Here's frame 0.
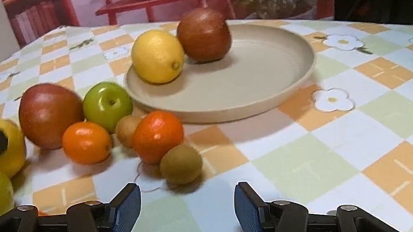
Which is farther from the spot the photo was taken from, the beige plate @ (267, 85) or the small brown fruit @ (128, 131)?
the beige plate
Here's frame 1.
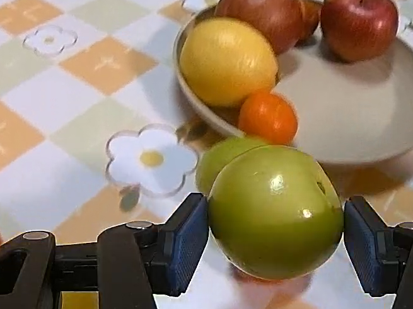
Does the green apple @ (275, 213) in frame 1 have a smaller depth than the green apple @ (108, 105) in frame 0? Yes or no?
yes
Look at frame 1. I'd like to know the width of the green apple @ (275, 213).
1.6 inches
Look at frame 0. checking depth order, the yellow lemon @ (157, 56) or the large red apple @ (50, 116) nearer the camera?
the large red apple
